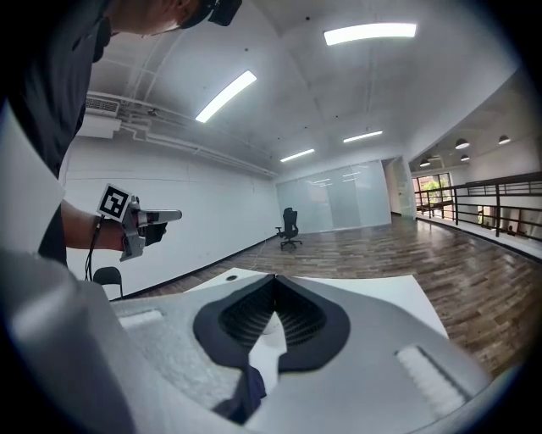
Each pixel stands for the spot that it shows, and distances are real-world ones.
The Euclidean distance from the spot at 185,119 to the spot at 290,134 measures 294.9 centimetres.
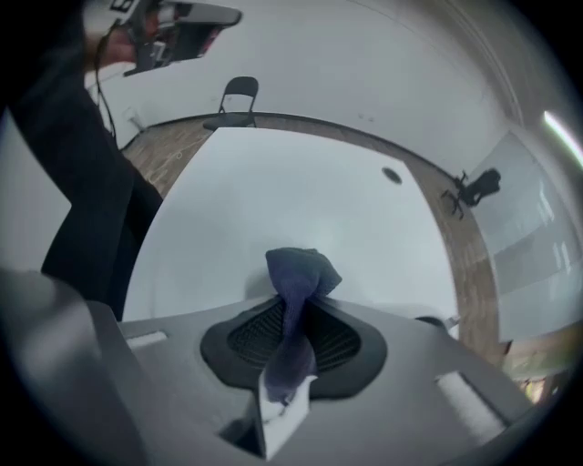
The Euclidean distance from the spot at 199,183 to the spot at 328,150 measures 29.0 centimetres.
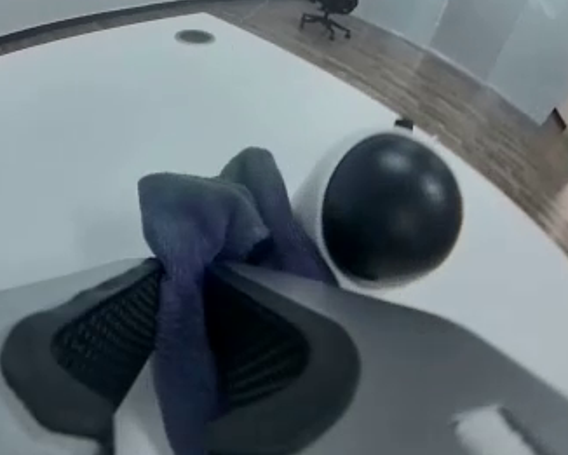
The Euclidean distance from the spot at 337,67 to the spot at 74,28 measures 241.9 centimetres.
